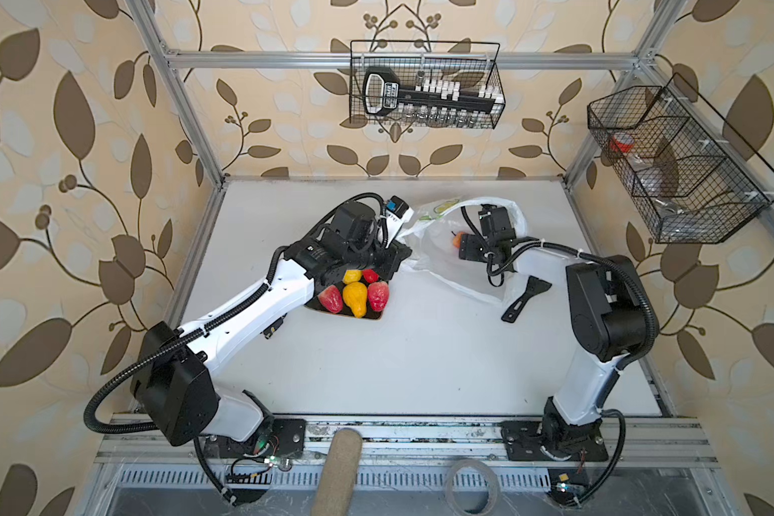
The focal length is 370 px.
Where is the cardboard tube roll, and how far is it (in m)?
(336, 481), 0.679 m
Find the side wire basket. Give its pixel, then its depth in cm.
(692, 179), 74.1 cm
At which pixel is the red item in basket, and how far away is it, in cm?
(622, 142), 89.2 cm
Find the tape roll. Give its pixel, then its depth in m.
(492, 482), 0.697 m
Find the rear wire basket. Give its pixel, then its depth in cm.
(384, 90), 85.0 cm
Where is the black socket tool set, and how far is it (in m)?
(444, 101), 0.838 m
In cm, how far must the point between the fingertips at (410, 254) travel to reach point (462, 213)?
15.9
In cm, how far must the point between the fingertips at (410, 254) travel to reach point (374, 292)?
19.6
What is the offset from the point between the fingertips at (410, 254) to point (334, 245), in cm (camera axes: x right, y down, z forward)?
-14.2, -3.1, -16.8
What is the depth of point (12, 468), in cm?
57.2
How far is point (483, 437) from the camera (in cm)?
76.1
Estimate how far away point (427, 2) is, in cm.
84.9
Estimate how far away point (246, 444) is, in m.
0.638
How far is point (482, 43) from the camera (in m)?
0.921
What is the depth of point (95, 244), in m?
0.733
